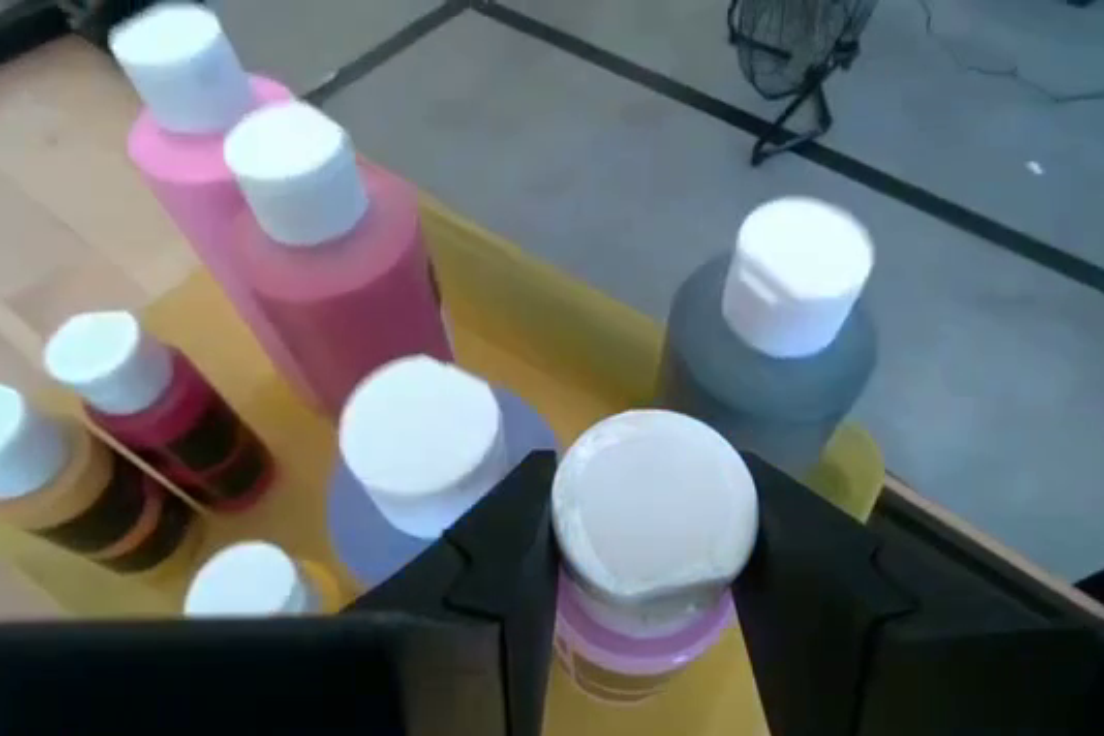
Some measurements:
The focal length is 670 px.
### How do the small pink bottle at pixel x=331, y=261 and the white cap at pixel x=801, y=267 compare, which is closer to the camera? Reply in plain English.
The white cap is in front.

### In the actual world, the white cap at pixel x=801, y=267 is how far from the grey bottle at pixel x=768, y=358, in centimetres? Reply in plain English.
Roughly 2.2cm.

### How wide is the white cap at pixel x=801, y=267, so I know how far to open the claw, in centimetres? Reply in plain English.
Somewhere near 2.7cm.

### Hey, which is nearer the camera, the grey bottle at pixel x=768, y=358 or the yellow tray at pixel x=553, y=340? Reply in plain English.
The closer one is the grey bottle.

